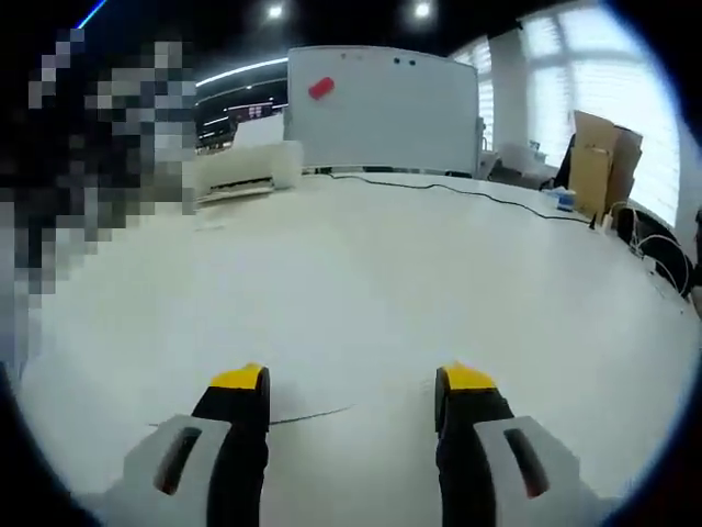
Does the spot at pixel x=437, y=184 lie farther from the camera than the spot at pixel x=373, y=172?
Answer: No.
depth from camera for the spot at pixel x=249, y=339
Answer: 0.152 m.
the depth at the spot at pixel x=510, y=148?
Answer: 1.391 m.
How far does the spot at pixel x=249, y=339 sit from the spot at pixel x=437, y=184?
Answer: 0.707 m.
